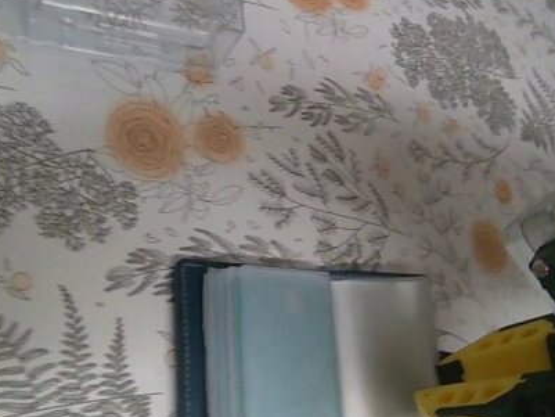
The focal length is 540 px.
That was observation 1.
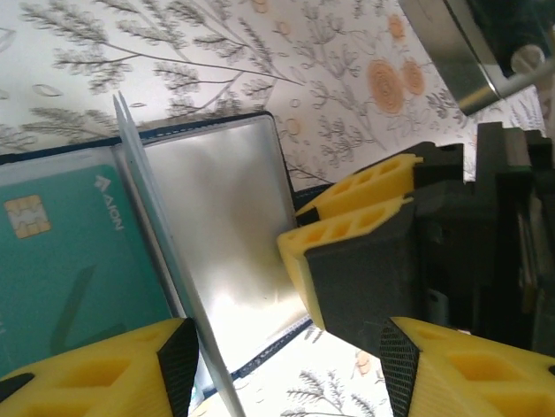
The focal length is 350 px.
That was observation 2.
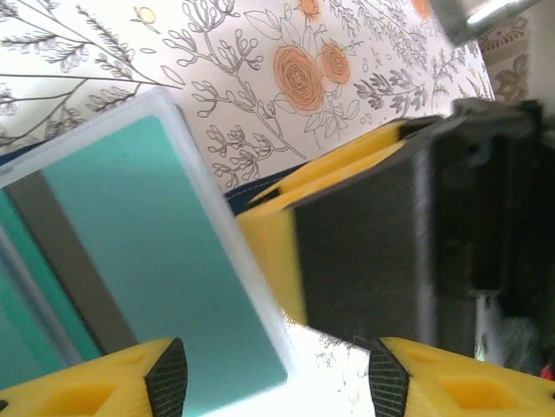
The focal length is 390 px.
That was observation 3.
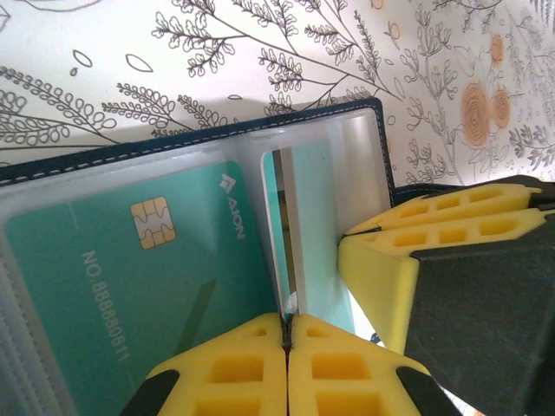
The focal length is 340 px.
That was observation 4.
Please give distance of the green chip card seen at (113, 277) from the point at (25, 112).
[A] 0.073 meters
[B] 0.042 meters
[B]
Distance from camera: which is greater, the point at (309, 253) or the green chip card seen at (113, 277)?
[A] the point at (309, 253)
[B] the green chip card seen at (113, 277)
[A]
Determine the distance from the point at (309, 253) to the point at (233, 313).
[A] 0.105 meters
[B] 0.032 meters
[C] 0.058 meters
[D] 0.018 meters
[B]
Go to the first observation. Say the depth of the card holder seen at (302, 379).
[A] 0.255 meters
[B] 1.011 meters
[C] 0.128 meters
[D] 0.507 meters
[A]
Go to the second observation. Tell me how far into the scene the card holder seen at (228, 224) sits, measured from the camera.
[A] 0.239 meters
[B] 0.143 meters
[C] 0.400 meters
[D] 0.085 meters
[B]
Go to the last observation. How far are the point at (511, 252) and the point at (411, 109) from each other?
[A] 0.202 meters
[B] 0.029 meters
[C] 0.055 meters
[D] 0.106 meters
[D]
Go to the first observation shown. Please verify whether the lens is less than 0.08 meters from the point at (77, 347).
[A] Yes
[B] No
[B]
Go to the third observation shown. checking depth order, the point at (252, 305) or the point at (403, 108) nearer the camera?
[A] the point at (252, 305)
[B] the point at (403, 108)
[A]
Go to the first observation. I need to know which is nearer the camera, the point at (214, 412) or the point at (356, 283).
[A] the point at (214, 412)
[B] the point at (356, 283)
[A]
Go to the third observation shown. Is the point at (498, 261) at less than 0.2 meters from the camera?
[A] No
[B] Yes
[B]
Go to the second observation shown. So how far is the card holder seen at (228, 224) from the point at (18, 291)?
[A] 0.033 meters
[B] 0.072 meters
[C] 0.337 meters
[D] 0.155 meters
[B]
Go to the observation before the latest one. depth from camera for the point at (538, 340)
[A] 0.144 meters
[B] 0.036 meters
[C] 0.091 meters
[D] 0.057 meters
[C]
